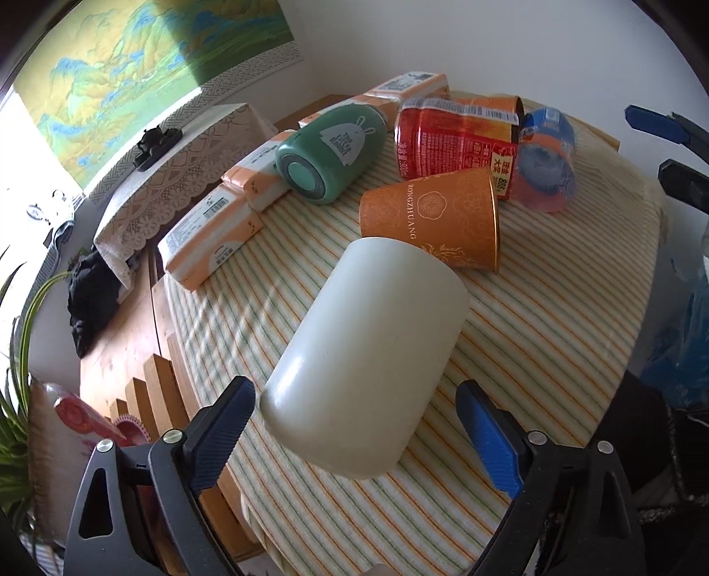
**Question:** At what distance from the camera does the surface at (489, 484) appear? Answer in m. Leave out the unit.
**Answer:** 0.114

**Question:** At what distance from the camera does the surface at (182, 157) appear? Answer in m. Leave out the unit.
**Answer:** 0.668

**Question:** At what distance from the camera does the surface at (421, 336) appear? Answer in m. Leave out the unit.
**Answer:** 0.095

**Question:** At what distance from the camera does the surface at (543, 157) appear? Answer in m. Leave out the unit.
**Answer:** 0.151

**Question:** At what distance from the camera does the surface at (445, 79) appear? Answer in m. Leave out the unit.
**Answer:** 0.306

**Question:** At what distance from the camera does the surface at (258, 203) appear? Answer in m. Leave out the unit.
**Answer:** 0.276

